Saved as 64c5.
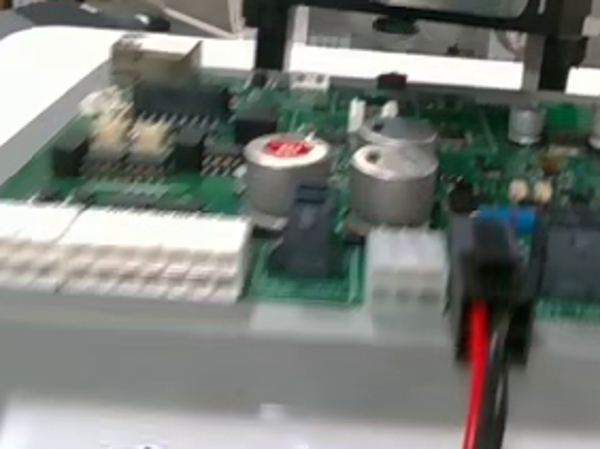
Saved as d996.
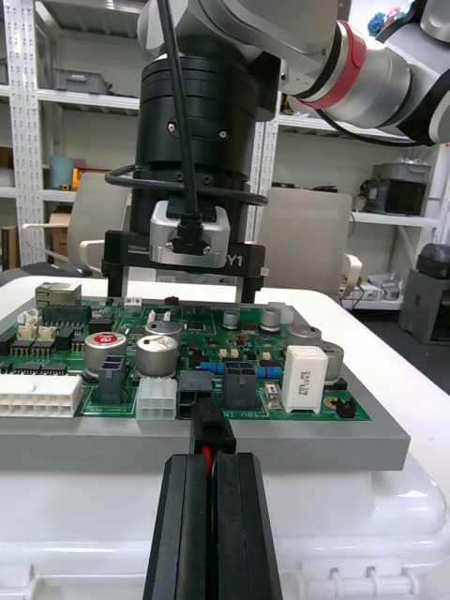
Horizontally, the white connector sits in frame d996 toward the left.
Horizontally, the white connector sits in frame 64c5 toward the right.
